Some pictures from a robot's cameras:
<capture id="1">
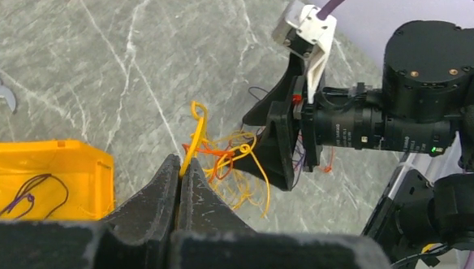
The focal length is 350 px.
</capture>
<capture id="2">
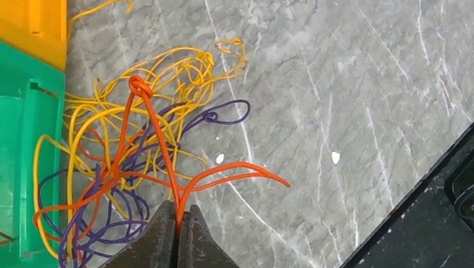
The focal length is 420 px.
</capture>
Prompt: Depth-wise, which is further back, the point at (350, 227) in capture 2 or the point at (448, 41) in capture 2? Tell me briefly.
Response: The point at (448, 41) in capture 2 is deeper.

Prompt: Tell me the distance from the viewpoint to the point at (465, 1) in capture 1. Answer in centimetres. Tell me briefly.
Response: Close to 59 centimetres.

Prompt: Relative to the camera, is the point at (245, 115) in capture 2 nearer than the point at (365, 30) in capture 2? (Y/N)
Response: Y.

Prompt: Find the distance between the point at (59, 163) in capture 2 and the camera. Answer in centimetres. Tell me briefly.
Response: Roughly 24 centimetres from the viewpoint.

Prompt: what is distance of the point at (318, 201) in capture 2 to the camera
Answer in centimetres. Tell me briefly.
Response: 35 centimetres or so.

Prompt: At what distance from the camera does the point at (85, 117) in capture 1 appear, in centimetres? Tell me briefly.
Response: It's about 43 centimetres away.

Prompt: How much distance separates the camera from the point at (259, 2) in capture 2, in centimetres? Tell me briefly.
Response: Its depth is about 35 centimetres.

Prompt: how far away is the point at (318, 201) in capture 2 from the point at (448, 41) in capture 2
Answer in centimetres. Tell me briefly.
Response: 23 centimetres or so.

